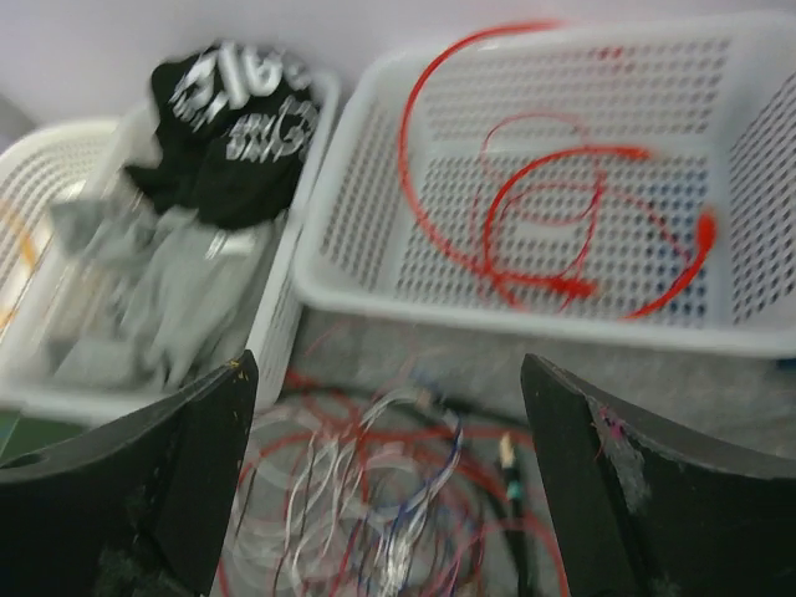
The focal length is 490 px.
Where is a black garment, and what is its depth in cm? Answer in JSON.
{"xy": [236, 108], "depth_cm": 41.0}
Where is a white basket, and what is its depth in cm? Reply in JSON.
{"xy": [65, 297], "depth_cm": 45.5}
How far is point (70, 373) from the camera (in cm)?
41.9
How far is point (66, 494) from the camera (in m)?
0.06
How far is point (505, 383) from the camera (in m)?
0.40
